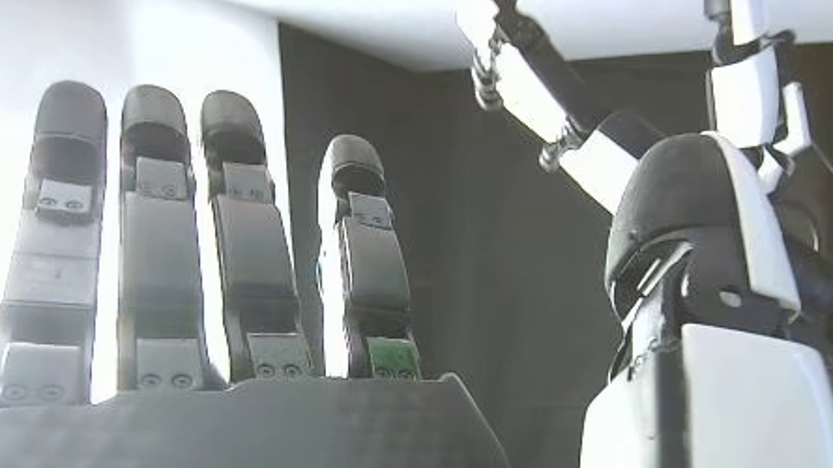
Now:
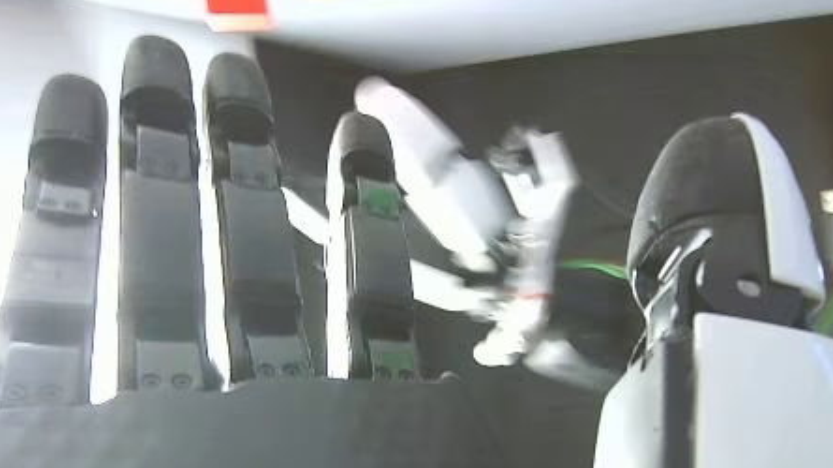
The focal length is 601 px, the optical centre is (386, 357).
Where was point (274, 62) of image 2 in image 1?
[300, 49]
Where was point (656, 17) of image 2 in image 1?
[673, 32]
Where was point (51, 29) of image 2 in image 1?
out of view
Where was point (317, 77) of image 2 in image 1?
[340, 68]
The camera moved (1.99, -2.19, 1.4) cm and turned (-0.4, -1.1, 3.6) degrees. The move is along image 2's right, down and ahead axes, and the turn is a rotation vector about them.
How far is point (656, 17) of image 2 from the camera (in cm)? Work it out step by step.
Match in image 1: (673, 32)
Lens distortion: too large to triangulate
Depth by eye ≈ 65.4 cm
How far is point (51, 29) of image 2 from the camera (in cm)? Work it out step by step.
Match in image 1: out of view, so can't triangulate
Depth by eye ≈ 48.6 cm
